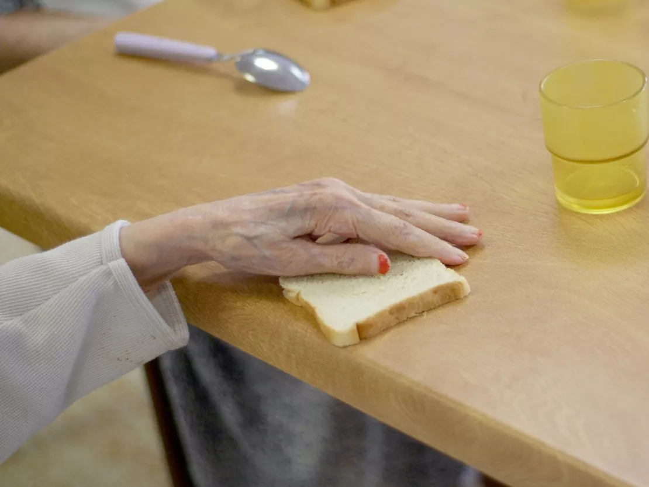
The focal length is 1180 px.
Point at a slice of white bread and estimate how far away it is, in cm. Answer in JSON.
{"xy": [375, 297], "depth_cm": 72.2}
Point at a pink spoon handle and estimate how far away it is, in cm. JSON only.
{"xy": [161, 48], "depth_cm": 104.6}
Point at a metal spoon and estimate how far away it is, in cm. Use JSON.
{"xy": [243, 61], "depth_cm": 99.4}
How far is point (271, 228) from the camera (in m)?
0.747
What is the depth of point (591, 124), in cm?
73.0
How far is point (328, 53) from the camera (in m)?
1.009
